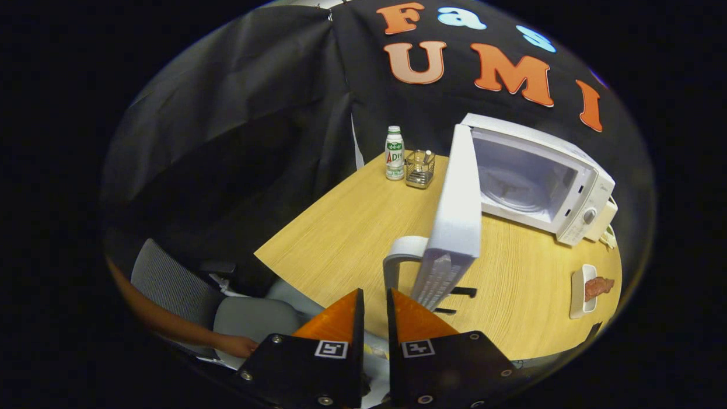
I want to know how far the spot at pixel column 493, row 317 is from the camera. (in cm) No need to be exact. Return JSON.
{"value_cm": 22}
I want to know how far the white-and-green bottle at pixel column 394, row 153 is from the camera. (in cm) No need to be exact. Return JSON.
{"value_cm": 58}
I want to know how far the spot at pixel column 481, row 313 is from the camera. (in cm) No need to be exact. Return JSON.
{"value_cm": 23}
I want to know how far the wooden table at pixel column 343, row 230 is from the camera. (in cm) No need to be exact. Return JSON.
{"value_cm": 48}
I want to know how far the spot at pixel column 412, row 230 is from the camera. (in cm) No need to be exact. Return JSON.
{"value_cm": 44}
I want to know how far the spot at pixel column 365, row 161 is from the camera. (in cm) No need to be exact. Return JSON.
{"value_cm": 121}
